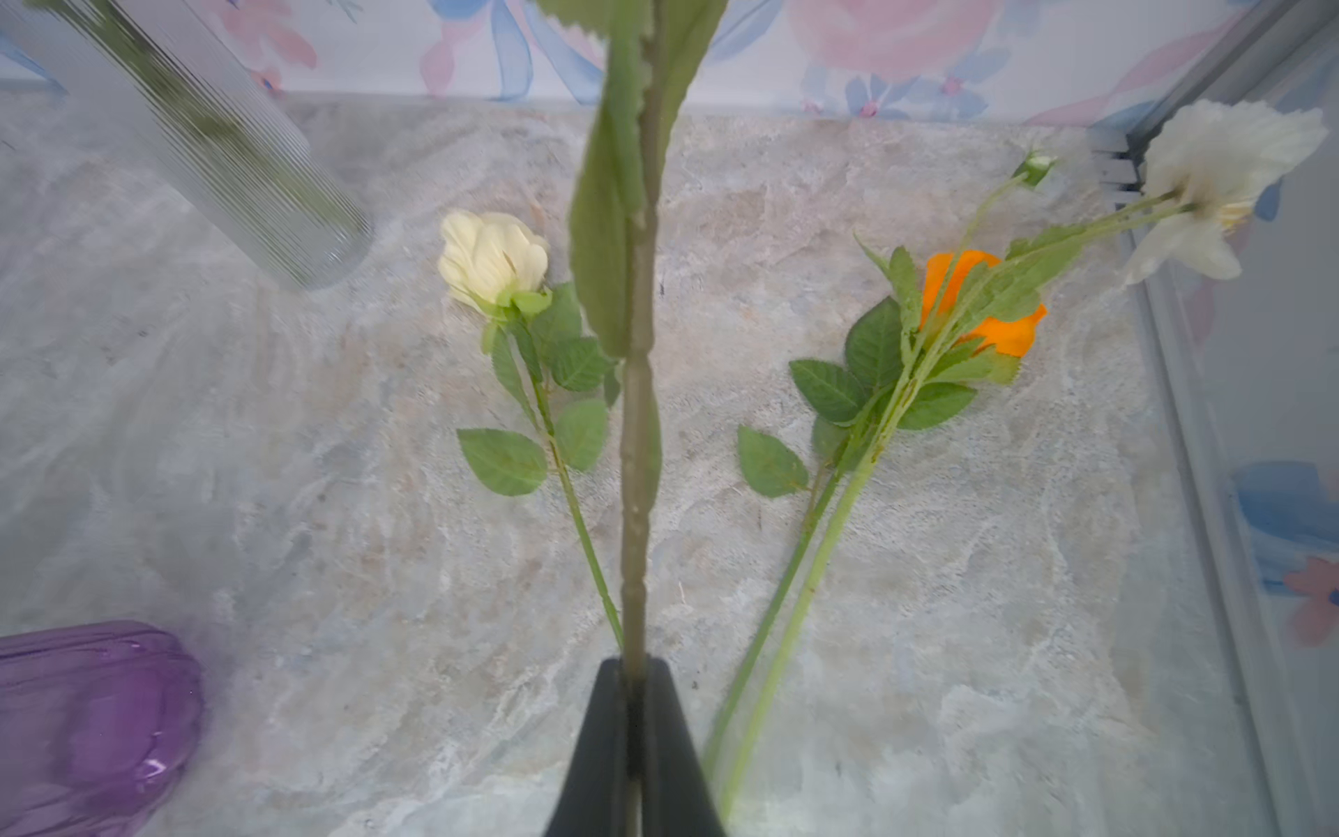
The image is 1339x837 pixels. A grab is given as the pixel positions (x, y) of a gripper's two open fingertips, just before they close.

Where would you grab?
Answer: [[985, 181], [1038, 209]]

